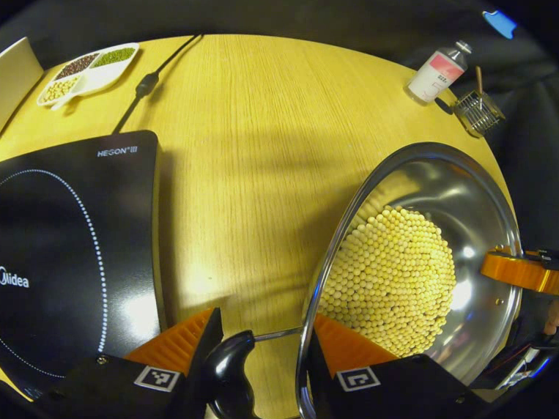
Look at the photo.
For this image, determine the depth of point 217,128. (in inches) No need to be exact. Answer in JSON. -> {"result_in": 9}
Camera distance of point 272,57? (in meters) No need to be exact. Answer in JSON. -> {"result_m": 0.28}
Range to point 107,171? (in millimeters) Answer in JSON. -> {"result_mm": 136}
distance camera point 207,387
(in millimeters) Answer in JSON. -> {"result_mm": 74}
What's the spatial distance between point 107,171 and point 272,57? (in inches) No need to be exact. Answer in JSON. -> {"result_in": 12}
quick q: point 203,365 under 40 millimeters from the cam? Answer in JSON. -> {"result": false}
